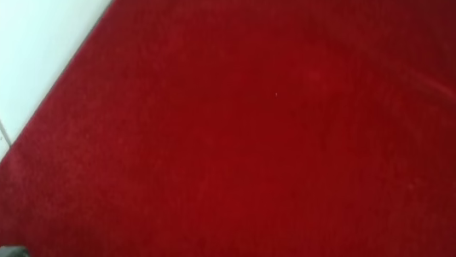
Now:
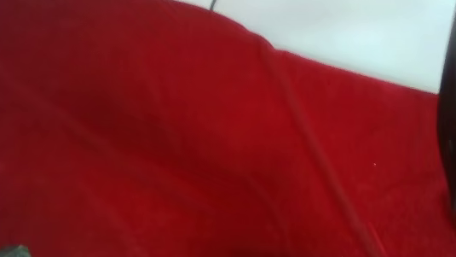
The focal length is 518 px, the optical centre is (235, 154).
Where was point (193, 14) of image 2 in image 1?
out of view
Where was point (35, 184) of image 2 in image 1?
[346, 89]
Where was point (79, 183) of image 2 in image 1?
[380, 91]
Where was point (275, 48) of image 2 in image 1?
out of view
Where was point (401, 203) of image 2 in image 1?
out of view
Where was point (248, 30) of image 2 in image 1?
out of view
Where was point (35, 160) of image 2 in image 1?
[346, 74]
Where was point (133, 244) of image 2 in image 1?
[425, 140]
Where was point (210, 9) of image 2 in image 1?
out of view
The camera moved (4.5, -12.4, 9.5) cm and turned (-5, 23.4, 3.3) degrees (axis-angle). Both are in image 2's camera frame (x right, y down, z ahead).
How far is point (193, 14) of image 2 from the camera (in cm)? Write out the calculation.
Match in image 1: out of view, so can't triangulate
Depth by eye ≈ 52.7 cm
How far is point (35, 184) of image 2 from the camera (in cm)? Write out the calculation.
Match in image 1: (346, 89)
Lens distortion: small
Corrected for the turn = (346, 89) rotated by (5, -23.4, -3.3) degrees = (126, 42)
Shift in y = 42 − 184 = -142 px
Pixels from centre = 42 − 154 = -112 px
Depth = (focal length × move down − pixels from centre × move ahead) ÷ shift = (518 × (-12.4) − (-112) × 9.5) ÷ (-142) = (-6423.2 − (-1064)) ÷ (-142) = -5359.2 ÷ (-142) = 37.7 cm
